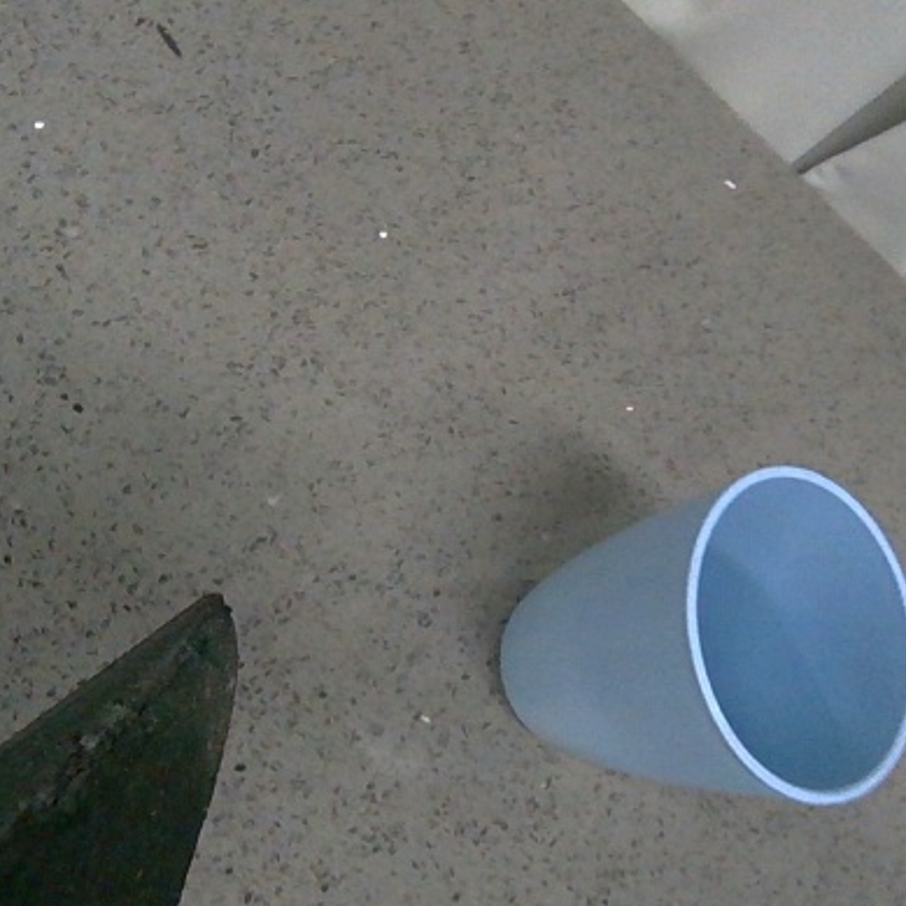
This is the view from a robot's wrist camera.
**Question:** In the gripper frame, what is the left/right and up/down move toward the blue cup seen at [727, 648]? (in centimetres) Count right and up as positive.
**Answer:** [5.0, -11.6]

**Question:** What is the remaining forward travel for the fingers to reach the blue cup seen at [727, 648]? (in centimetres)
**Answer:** 13.5

